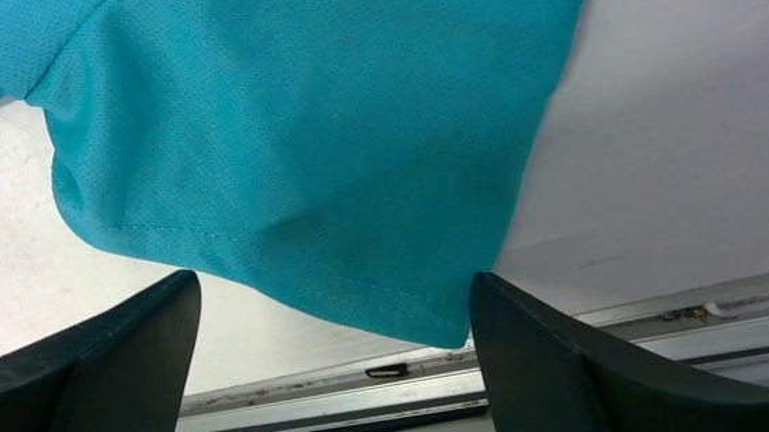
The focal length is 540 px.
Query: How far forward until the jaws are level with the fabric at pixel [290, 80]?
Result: 39 millimeters.
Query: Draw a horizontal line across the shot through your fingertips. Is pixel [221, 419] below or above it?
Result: Below.
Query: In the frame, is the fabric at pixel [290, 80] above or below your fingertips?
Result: Above.
